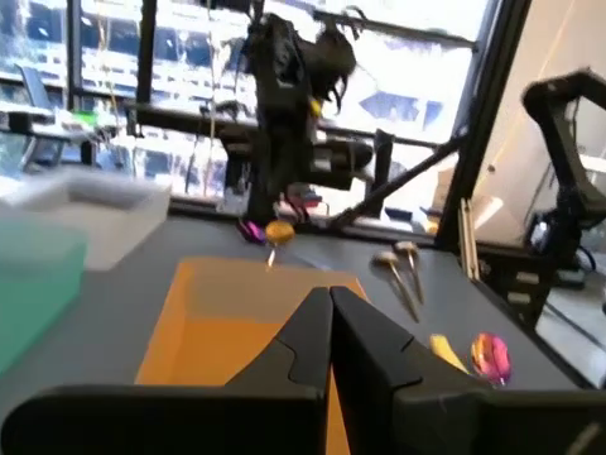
Q1. ok so the surface at (261,322) and the surface at (477,120), which one is further away from the camera in this shot
A: the surface at (477,120) B: the surface at (261,322)
A1. A

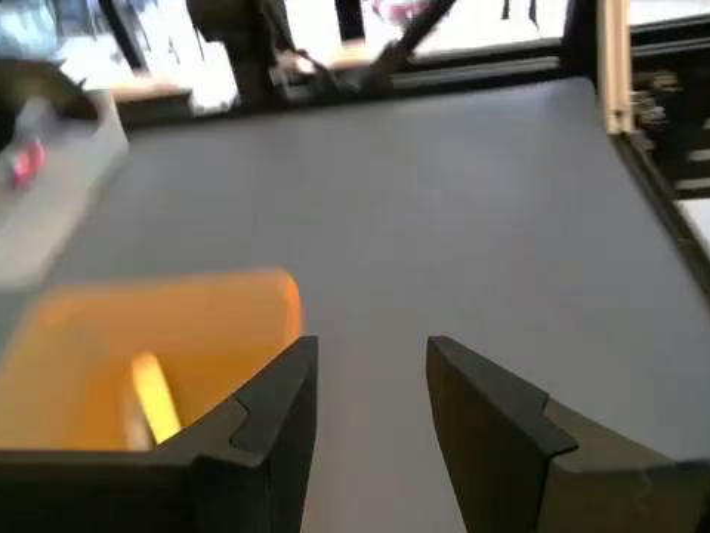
Q2. ok so the surface at (92,444) and the surface at (266,176), which one is further away from the camera in this shot
A: the surface at (92,444) B: the surface at (266,176)
A2. B

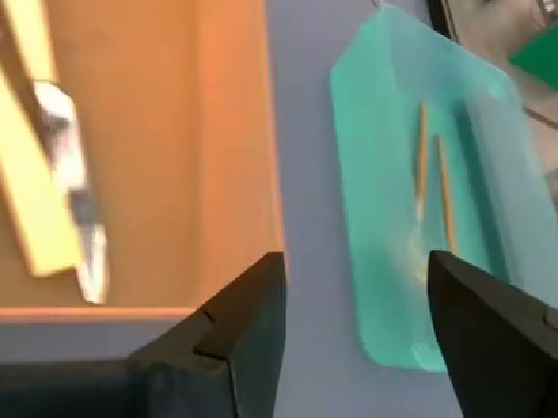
Q3. ok so the surface at (174,156) and the surface at (334,155), which one is further away from the camera in this shot
A: the surface at (174,156) B: the surface at (334,155)
A3. B

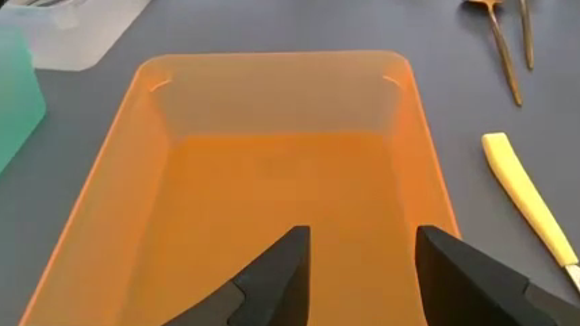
Q4. ok so the surface at (426,3) and the surface at (272,179), which one is further away from the camera in this shot
A: the surface at (426,3) B: the surface at (272,179)
A4. A

